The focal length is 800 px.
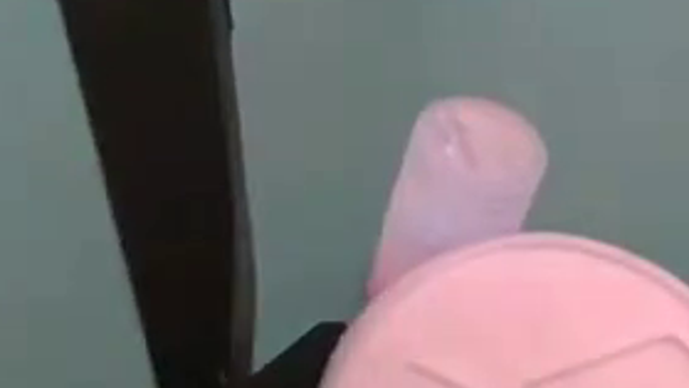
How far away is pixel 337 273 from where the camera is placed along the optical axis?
0.22 meters

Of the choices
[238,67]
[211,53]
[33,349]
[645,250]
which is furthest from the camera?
[238,67]

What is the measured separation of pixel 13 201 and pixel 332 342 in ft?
0.50

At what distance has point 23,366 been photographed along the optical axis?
186mm

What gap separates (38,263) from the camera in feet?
0.68

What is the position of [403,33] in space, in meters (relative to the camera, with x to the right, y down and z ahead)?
(0.023, -0.061, 0.307)

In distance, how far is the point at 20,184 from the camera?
225 millimetres

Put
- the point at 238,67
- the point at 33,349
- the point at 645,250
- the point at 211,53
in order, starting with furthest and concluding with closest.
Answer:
the point at 238,67
the point at 645,250
the point at 33,349
the point at 211,53

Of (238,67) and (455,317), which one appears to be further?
(238,67)

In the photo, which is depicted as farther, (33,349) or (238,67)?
(238,67)

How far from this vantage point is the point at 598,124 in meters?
0.29

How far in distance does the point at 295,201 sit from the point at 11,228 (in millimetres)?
77

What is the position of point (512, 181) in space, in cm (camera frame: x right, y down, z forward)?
(3.7, -0.3, 17.4)

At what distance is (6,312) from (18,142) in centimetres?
6.0

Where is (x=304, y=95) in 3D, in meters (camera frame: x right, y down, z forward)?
(-0.013, -0.033, 0.271)

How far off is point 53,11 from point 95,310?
12.7 cm

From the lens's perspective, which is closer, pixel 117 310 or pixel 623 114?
pixel 117 310

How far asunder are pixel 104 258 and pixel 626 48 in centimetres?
22.8

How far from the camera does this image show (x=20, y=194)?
223 mm

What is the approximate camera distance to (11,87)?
25.1 cm

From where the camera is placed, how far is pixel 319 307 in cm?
21.3

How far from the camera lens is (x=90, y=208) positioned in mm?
223

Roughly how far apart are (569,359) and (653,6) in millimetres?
335
